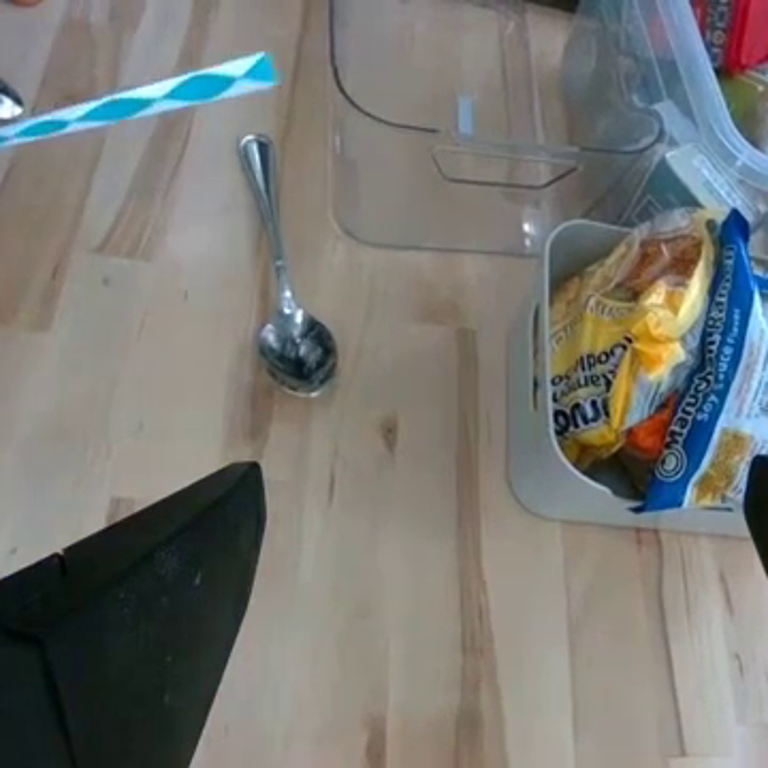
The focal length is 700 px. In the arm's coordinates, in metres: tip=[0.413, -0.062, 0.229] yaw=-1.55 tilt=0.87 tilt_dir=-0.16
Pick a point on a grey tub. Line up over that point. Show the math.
Grey tub: pixel (579, 489)
Spot straight below the gripper: (371, 661)
Gap right in the image ~ 0.084 m
Gap up in the image ~ 0.069 m
Image right, in the arm's axes = (cos(yaw), sin(yaw)) = (cos(-1.55), sin(-1.55)) = (0.021, -1.000)
Image up, in the arm's axes = (-sin(yaw), cos(yaw)) = (1.000, 0.021)
Move = gap right * image right + gap up * image up = 0.084 * (0.021, -1.000) + 0.069 * (1.000, 0.021) = (0.071, -0.083) m
Target = tip + move = (0.413, -0.062) + (0.071, -0.083) = (0.484, -0.145) m
Distance to move = sqrt(0.071**2 + (-0.083)**2) = 0.109 m
Lined up before moving (within 0.02 m)? 0.109 >= 0.02, so no
